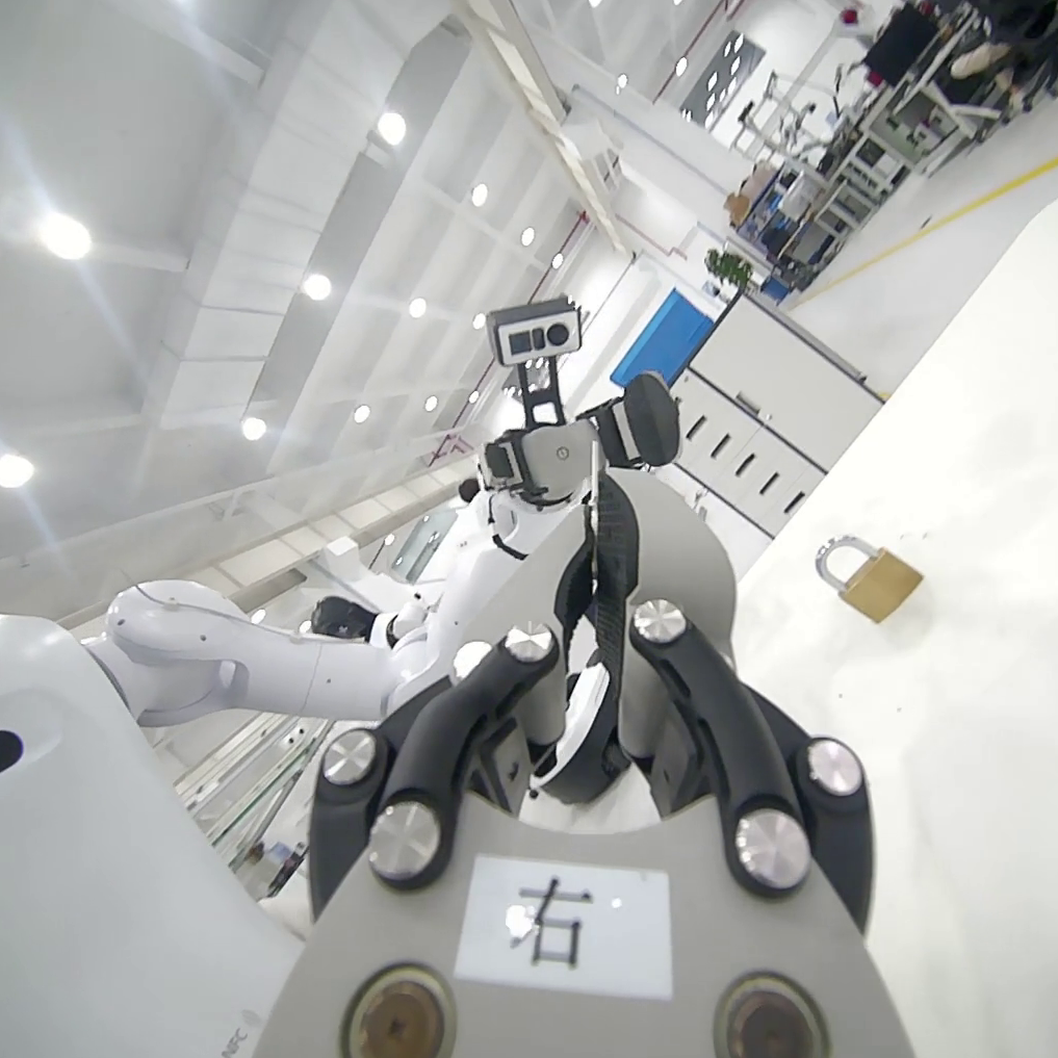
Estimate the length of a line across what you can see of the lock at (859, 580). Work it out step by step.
Physical size ≈ 4.4 cm
Opposite edges: (844, 602), (883, 547)
Size in the image = √((883 - 844)² + (602 - 547)²) = 67 px
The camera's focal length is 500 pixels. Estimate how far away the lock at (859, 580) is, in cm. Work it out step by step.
Depth = focal length · physical size / size in the image = 500 · 4.4 / 67 = 32.8 cm
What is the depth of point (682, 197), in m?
5.39
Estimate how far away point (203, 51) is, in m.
2.23
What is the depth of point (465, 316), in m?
5.76
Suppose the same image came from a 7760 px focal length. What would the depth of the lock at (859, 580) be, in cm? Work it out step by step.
Depth = focal length · physical size / size in the image = 7760 · 4.4 / 67 = 509.6 cm
